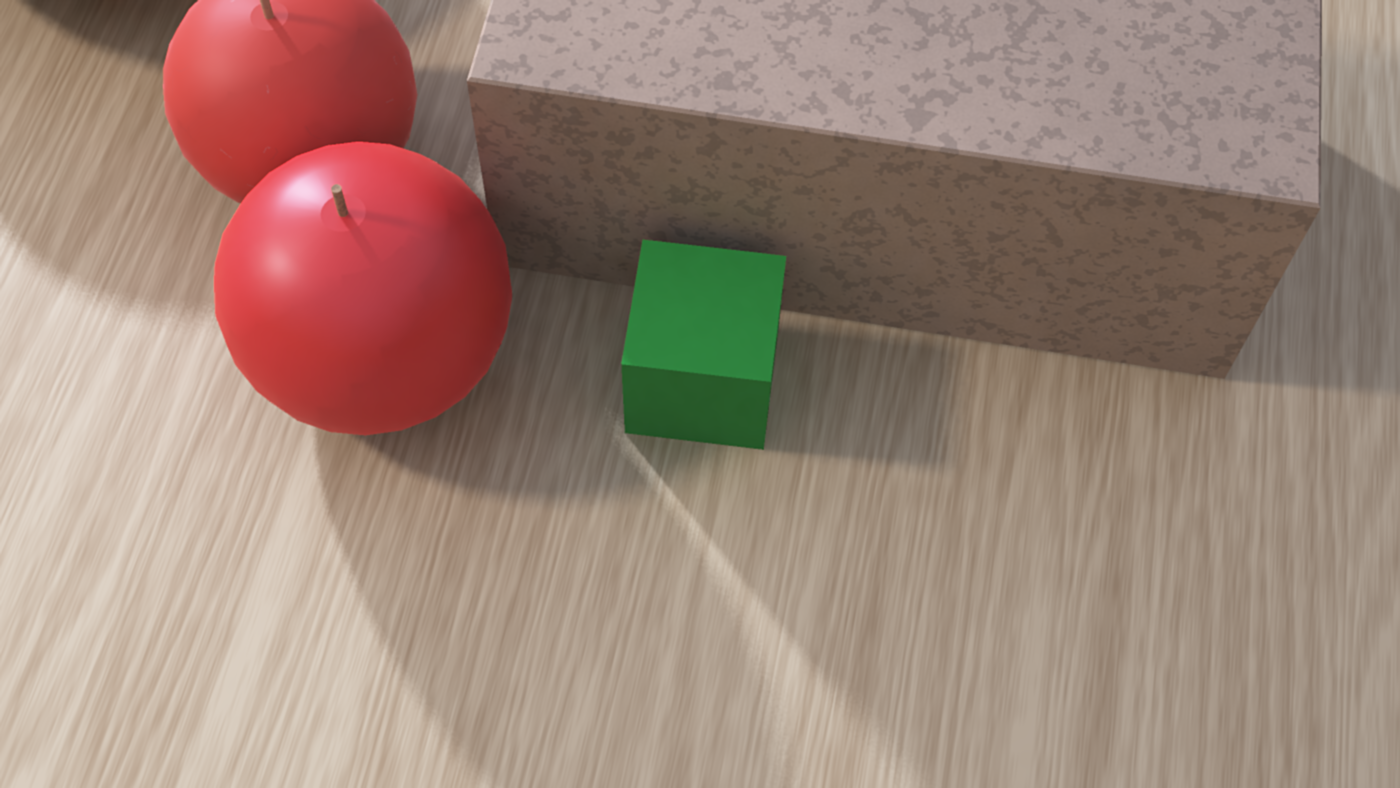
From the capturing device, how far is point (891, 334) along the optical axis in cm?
49.5

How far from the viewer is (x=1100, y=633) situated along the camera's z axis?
1.489 feet

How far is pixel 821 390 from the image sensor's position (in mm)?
487

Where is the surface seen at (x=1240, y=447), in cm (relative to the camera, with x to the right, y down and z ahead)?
(14.6, 1.4, 48.0)

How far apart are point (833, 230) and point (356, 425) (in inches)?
5.17

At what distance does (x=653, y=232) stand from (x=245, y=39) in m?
0.12

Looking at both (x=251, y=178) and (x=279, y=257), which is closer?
(x=279, y=257)

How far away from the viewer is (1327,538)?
18.41 inches

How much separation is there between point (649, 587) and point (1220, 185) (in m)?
0.17

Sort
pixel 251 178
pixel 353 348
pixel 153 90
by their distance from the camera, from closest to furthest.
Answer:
pixel 353 348 → pixel 251 178 → pixel 153 90

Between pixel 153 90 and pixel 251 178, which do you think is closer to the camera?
pixel 251 178

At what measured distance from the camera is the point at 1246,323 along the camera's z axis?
0.46 m

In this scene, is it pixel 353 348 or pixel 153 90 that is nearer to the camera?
pixel 353 348

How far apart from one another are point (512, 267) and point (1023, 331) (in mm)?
144

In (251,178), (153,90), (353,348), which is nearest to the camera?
(353,348)

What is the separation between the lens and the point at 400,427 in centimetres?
45.2

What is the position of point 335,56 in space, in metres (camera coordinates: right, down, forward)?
(-0.096, -0.088, 0.466)

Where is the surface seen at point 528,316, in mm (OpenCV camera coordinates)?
(-48, -22, 497)

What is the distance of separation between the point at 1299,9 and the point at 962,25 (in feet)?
0.28

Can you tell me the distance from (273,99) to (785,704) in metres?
0.20

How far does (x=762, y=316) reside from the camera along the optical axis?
1.488ft

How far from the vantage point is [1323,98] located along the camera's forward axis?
21.16 inches

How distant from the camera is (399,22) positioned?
546 mm
